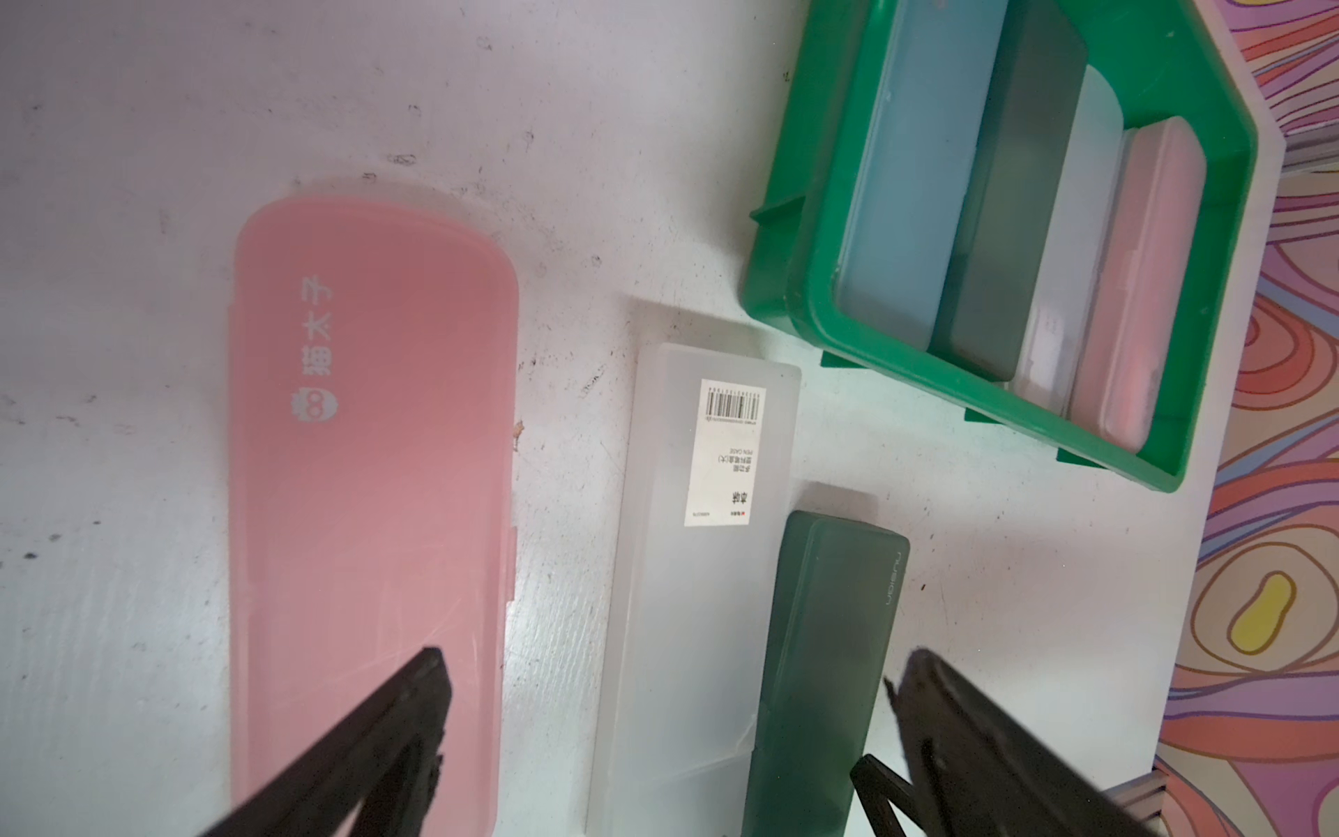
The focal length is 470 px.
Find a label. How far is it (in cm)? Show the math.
Location: (727, 434)
Edges: (716, 525), (733, 383)
Size in pixels = √((733 − 716)² + (525 − 383)²) = 143 px
Physical size ≈ 5.5 cm
Depth = focal length × physical size ÷ size in pixels = 470 × 5.5 ÷ 143 = 18.1 cm
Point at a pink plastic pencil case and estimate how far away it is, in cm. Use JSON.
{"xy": [374, 303], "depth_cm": 13.8}
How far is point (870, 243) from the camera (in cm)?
22.4
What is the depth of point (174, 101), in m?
0.127
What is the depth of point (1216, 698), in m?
0.545
